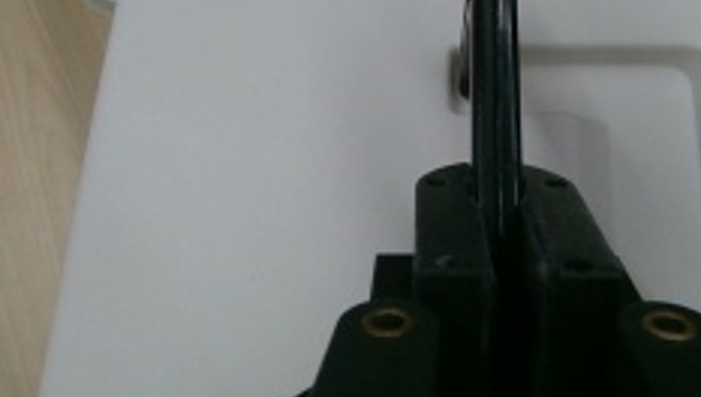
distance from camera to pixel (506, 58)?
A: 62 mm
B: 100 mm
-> B: 100 mm
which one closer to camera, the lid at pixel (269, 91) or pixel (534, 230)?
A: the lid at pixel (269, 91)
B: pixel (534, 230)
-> B: pixel (534, 230)
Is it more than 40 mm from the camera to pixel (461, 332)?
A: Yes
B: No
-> A: Yes
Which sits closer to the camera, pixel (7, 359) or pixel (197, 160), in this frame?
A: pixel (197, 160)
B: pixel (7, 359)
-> A: pixel (197, 160)
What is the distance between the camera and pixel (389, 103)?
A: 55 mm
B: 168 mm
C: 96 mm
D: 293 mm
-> B: 168 mm
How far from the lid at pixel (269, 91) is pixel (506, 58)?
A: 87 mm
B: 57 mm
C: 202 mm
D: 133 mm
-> A: 87 mm
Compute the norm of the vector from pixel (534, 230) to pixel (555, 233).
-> 3 mm
